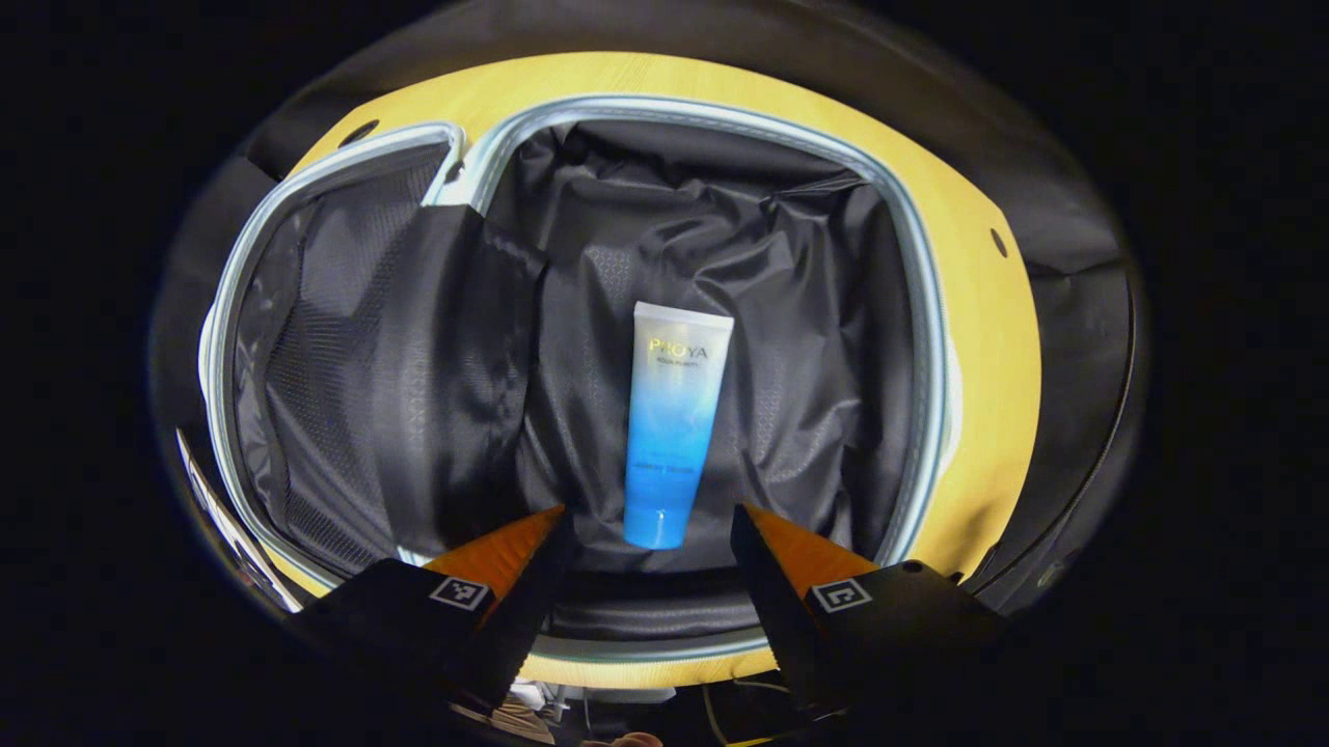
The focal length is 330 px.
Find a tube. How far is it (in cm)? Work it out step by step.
Location: (674, 426)
Opposite edges: (628, 422), (712, 437)
Apparent size = sqrt((712 - 628)**2 + (437 - 422)**2) = 85 px
True size ~ 3.9 cm
Depth = focal length * true size / apparent size = 330 * 3.9 / 85 = 15.1 cm
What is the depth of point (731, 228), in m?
0.167
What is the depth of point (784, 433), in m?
0.170
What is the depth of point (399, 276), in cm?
8.4
